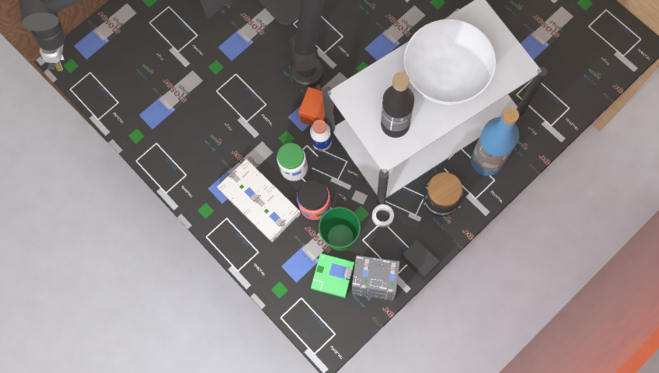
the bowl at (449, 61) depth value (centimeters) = 164
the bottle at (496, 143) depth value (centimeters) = 162
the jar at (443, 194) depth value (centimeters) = 170
